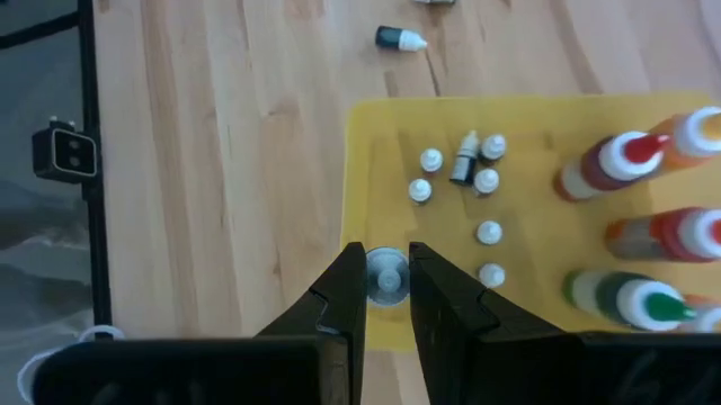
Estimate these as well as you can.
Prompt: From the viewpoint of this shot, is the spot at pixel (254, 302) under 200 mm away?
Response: No.

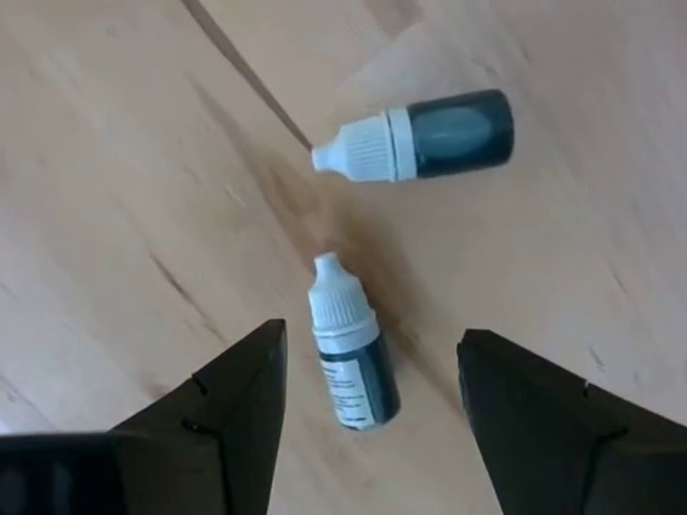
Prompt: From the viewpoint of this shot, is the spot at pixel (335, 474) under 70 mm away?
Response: No.

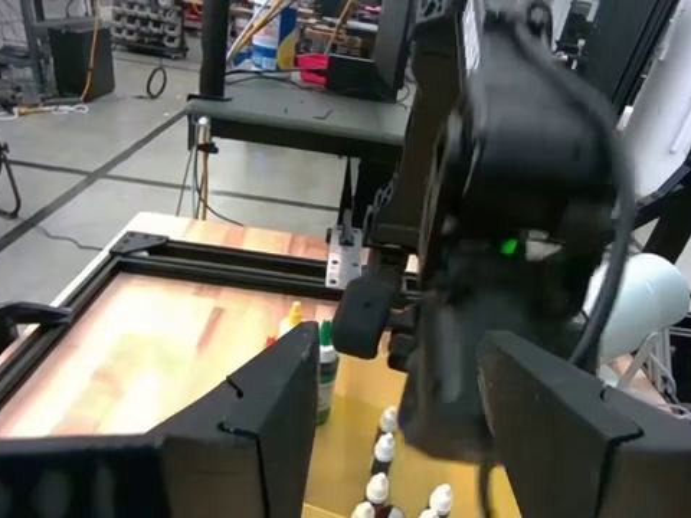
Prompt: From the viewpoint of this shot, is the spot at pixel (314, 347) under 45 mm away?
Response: No.

